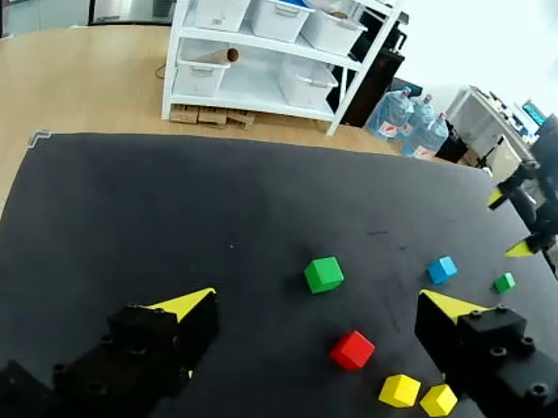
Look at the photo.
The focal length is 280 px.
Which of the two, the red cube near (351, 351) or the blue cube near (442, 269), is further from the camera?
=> That would be the blue cube.
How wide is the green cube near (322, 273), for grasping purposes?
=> About 1.6 inches, judging by the image.
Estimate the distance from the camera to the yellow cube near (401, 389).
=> The yellow cube near (401, 389) sits about 8.9 inches away.
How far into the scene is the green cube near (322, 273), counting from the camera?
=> Approximately 11.6 inches.
